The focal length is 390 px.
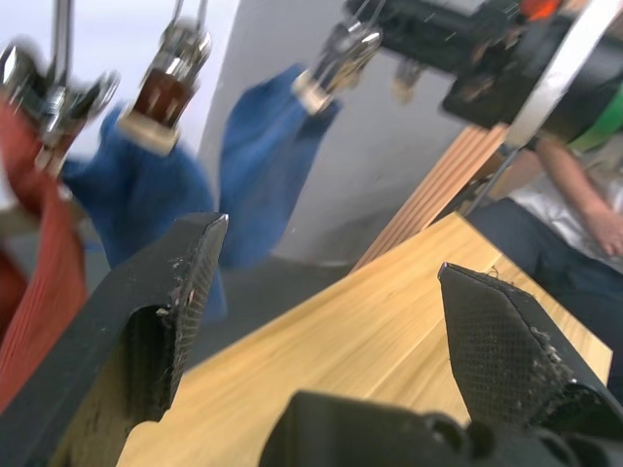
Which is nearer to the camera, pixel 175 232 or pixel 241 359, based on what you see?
pixel 175 232

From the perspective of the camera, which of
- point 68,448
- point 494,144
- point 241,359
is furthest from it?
point 494,144

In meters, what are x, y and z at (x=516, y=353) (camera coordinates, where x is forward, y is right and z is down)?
(0.072, 0.039, 0.023)

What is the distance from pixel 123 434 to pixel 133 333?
1.9 cm

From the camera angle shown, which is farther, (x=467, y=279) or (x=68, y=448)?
(x=467, y=279)

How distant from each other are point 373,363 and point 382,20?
0.254 m

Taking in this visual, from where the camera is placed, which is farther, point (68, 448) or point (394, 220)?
point (394, 220)

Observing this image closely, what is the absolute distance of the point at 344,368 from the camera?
1.024 feet

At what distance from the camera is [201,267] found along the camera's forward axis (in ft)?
0.255

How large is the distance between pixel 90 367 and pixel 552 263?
1114 millimetres

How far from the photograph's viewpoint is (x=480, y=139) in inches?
18.55

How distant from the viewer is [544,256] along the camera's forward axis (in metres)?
0.969

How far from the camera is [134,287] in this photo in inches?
2.55

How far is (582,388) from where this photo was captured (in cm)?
6.1

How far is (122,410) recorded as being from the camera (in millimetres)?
62

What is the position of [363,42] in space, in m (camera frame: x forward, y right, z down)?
(0.159, 0.023, -0.080)

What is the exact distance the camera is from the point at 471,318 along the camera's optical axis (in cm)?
8.9

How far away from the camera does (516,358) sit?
0.072 metres

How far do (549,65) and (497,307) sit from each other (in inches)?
4.87

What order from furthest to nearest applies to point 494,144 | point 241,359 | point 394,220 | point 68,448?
point 394,220
point 494,144
point 241,359
point 68,448

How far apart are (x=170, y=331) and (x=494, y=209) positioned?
1.074 meters

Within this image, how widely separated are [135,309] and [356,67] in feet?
0.487

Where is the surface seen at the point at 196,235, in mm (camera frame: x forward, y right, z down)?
(79, -23, 0)
